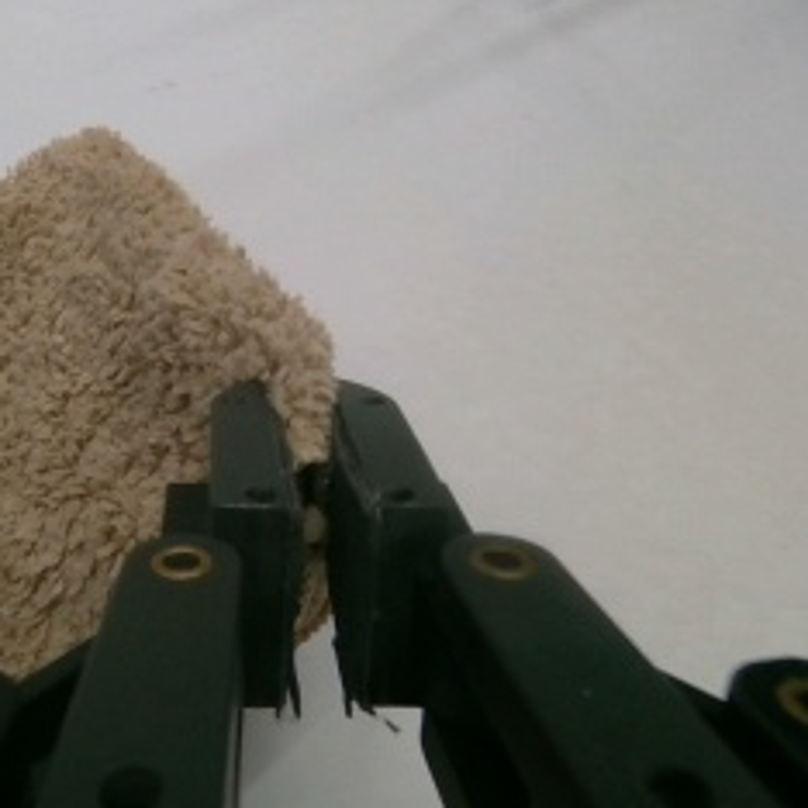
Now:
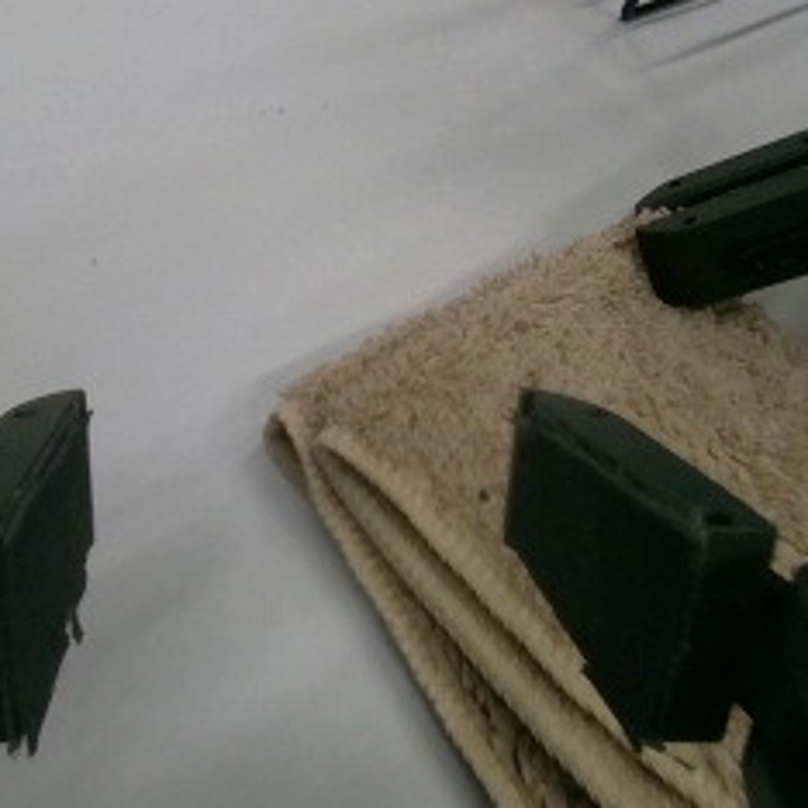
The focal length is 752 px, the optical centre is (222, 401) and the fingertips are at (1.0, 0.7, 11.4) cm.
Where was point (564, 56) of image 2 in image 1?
[471, 0]
